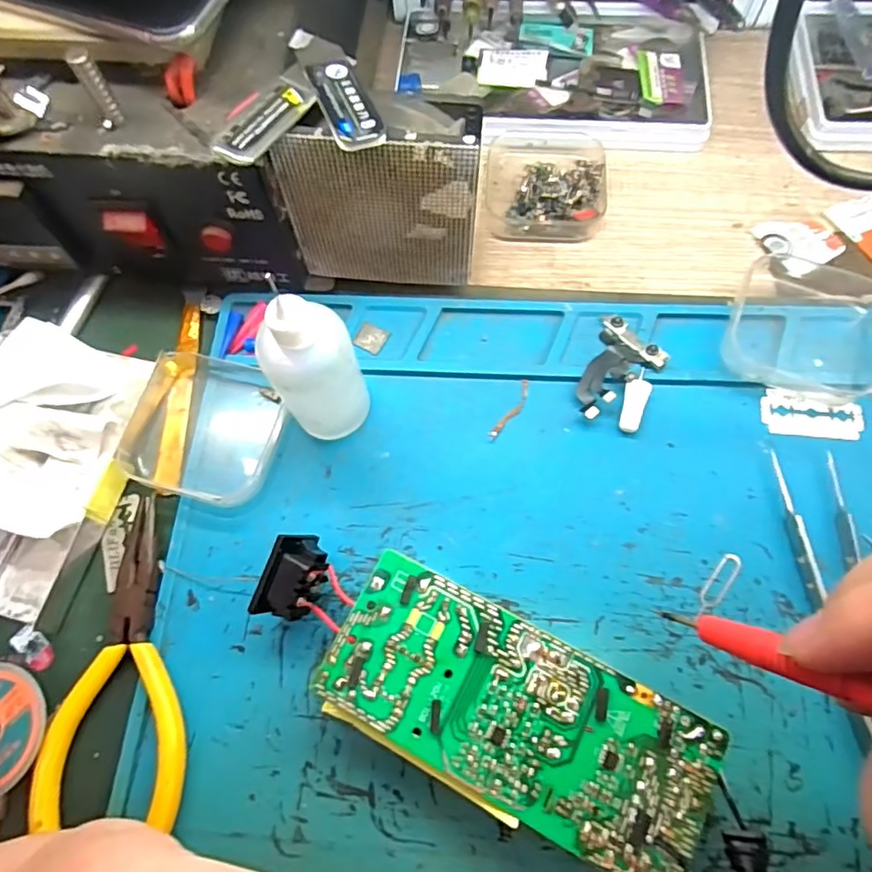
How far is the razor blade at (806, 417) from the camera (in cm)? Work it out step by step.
Endpoints: (759, 410), (864, 419)
Actual size ≈ 4.7 cm
Size in the image = √((864 - 759)² + (419 - 410)²) = 105 px
Focal length ≈ 570 px
Distance = focal length × actual size / size in the image = 570 × 4.7 / 105 = 25.5 cm
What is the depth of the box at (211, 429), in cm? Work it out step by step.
Endpoints: (231, 360), (179, 495)
Actual size ≈ 6.5 cm
Size in the image = √((231 - 179)² + (495 - 360)²) = 145 px
Distance = focal length × actual size / size in the image = 570 × 6.5 / 145 = 25.6 cm
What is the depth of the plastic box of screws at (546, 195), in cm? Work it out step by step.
Endpoints: (484, 188), (607, 188)
Actual size ≈ 6.5 cm
Size in the image = 607 - 484 = 123 px
Distance = focal length × actual size / size in the image = 570 × 6.5 / 123 = 30.1 cm
